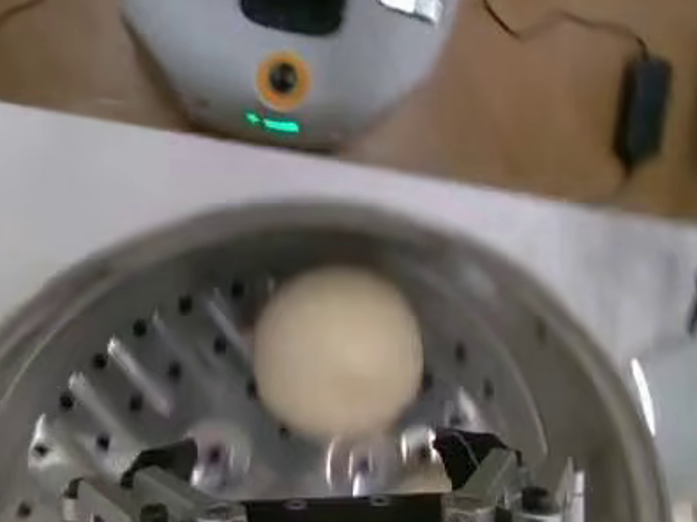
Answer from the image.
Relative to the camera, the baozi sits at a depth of 0.234 meters.
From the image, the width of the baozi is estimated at 0.074 meters.
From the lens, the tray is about 0.263 meters away.
